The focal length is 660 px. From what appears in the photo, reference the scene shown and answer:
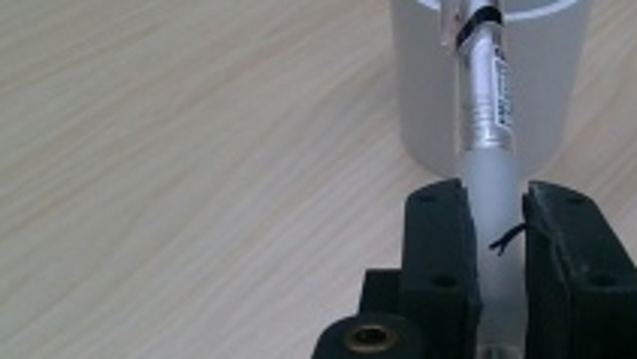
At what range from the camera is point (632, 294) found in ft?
0.23

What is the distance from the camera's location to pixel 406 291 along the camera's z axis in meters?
0.08

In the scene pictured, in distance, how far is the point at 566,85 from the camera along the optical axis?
0.27m

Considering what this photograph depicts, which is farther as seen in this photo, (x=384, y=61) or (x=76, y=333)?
(x=384, y=61)

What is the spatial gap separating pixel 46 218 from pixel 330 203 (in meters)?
0.13

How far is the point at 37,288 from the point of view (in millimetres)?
301

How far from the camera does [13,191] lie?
0.34 m

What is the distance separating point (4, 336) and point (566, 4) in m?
0.26

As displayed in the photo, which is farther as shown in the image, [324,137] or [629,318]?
[324,137]

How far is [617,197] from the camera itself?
0.932 ft

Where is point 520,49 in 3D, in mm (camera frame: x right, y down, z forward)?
(76, -49, 238)

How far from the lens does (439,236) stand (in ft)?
0.29

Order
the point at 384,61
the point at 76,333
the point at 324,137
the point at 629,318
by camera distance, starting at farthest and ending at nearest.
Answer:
1. the point at 384,61
2. the point at 324,137
3. the point at 76,333
4. the point at 629,318

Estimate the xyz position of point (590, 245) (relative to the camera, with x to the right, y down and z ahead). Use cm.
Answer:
(3.5, 0.9, 8.0)

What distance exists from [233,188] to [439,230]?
23.9 cm

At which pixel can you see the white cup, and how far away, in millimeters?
[544,73], 251 millimeters

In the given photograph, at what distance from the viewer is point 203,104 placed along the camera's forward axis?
0.36 metres

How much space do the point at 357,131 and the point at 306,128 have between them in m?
0.03
